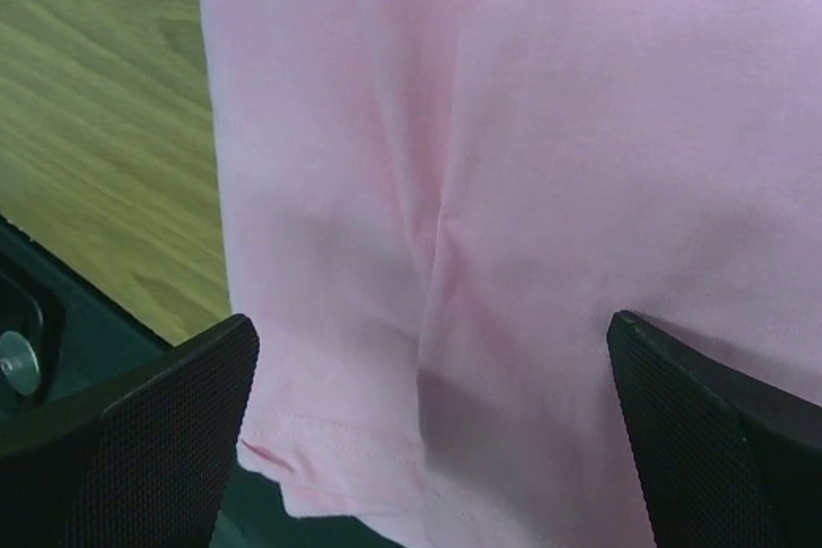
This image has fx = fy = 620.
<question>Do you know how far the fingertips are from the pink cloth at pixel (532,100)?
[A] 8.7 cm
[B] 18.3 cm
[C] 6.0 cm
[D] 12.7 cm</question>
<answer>C</answer>
